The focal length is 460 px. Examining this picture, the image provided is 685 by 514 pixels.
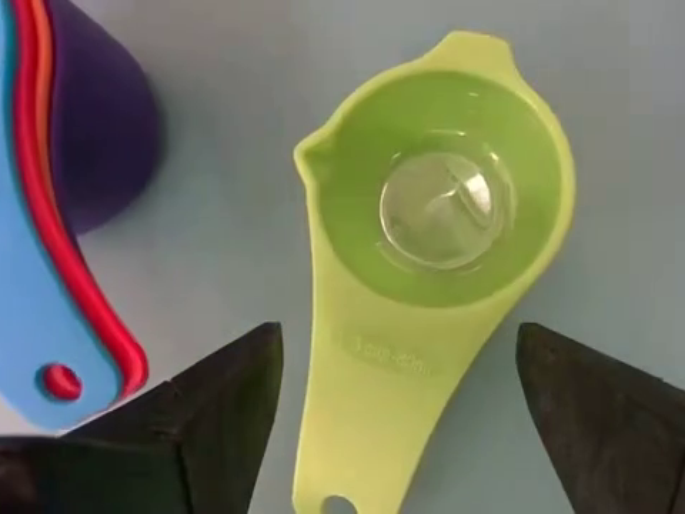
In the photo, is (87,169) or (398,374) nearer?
(398,374)

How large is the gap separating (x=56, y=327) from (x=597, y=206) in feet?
0.498

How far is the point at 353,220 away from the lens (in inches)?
5.15

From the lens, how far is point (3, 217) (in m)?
0.109

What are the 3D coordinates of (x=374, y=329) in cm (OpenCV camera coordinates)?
(0.8, 1.8, 11.4)

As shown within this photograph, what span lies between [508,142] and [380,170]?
0.122 ft

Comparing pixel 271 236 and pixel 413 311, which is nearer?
pixel 413 311

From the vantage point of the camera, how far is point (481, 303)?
0.108 metres

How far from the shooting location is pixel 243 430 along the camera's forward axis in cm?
8.0

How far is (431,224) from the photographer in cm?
14.2

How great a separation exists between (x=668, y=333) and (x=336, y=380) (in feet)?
0.323

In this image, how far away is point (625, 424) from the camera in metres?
0.067

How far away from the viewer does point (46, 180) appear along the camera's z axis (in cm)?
11.5

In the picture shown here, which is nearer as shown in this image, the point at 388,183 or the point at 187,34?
the point at 388,183

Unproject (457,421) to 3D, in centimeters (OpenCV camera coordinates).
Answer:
(3.6, 5.1, 14.2)

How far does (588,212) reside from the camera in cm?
13.9

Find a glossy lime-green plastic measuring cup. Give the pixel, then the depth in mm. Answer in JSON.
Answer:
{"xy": [448, 214], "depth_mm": 141}

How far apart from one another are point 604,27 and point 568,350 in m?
0.113
